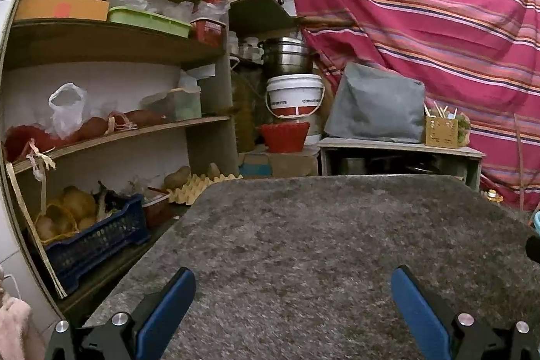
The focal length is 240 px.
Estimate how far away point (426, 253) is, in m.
0.294
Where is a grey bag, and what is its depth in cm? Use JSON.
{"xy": [375, 109], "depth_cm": 96.4}
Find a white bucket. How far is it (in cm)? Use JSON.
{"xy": [295, 96], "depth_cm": 109.7}
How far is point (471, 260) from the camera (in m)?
0.258
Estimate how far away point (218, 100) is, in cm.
90.3
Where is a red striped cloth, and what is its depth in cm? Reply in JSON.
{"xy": [447, 34], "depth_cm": 87.7}
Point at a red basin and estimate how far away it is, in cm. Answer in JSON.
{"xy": [284, 136], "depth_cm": 98.1}
